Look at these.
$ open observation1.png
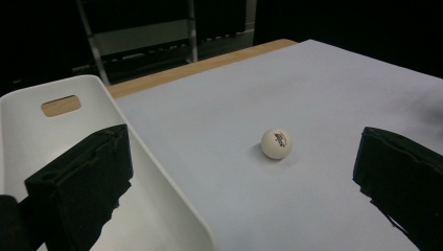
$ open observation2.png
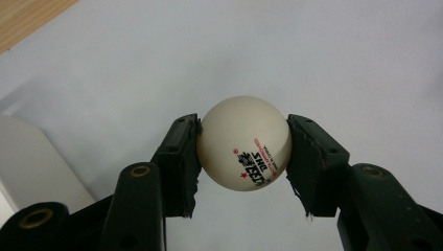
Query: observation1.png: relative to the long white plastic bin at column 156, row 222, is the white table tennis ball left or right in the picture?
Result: Right.
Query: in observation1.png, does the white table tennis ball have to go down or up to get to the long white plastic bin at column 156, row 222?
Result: Down.
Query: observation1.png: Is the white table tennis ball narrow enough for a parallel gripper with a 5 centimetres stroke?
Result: Yes.
